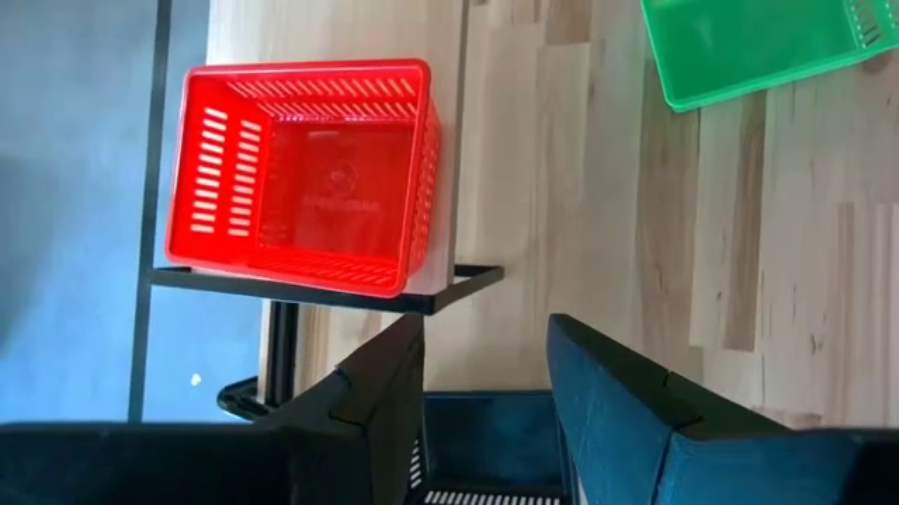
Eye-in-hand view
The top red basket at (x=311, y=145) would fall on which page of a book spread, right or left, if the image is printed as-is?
Left.
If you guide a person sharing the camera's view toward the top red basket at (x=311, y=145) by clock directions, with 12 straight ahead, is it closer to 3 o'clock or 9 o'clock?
9 o'clock.
